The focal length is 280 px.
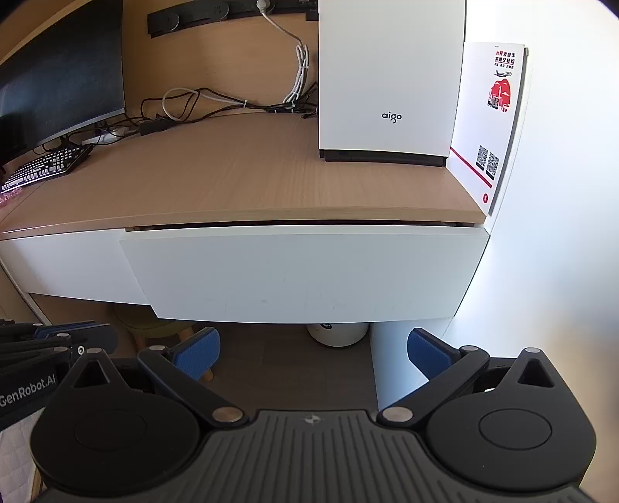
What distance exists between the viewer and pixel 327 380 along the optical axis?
102.6cm

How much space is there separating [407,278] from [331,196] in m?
0.153

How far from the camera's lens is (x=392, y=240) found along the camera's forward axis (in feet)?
1.117

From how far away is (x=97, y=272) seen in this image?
0.419 metres

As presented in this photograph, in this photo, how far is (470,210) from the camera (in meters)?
0.326

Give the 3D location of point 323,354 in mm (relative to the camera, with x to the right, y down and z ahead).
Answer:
(60, 393, 1116)

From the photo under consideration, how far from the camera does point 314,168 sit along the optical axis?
421mm

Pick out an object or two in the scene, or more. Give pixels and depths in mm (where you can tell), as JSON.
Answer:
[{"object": "red-and-white booklet", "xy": [491, 124], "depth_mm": 282}, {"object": "white bin", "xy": [337, 333], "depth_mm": 1049}, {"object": "white aigo computer case", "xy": [391, 77], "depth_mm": 353}, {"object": "stool", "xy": [163, 329]}]

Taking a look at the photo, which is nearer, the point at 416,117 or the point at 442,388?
the point at 442,388

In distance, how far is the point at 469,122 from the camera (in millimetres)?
340

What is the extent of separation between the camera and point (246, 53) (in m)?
0.682

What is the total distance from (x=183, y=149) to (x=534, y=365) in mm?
643

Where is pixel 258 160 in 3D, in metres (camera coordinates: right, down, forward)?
(-0.084, -0.161, 0.456)

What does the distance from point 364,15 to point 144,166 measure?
18.86 inches

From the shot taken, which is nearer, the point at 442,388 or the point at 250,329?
the point at 442,388

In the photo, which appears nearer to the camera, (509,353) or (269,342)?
(509,353)

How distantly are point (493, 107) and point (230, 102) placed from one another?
75.2 centimetres

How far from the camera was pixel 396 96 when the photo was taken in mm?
371
